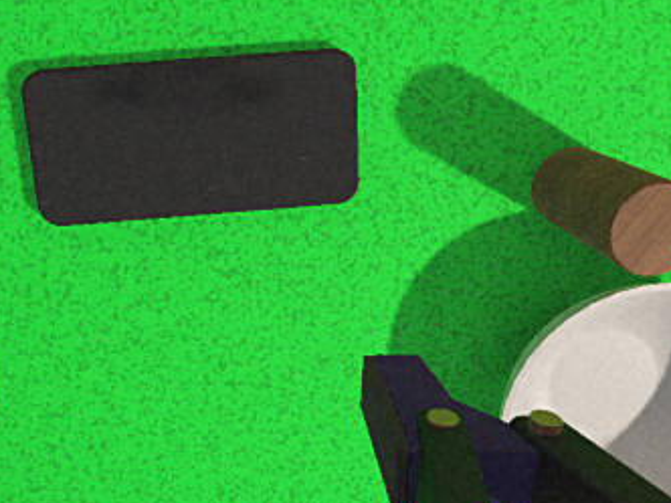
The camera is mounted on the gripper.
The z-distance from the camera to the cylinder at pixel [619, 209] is 28.8 cm.
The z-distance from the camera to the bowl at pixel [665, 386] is 39.9 cm.
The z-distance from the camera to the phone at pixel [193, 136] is 30.6 cm.
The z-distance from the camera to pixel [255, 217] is 33.2 cm.
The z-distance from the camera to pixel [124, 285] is 33.2 cm.
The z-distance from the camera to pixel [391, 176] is 33.8 cm.
